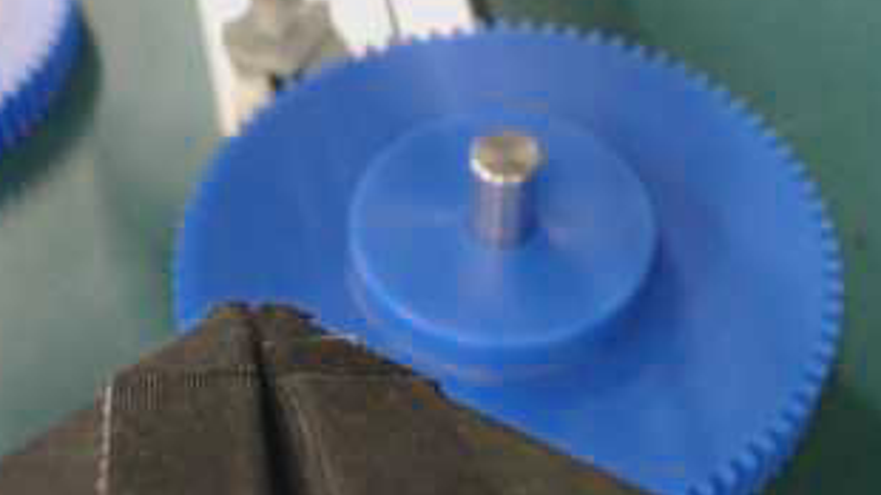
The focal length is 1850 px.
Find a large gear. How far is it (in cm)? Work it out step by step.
Position in the image: (655, 337)
Opposite edges: (247, 126), (837, 342)
Size in the image = sqrt((837 - 247)^2 + (342 - 126)^2) = 628 px
Actual size: about 11.8 cm
Depth = focal length * actual size / size in the image = 1850 * 11.8 / 628 = 34.8 cm
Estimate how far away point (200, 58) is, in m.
0.458
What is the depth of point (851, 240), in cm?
40.3
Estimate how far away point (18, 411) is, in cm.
39.9
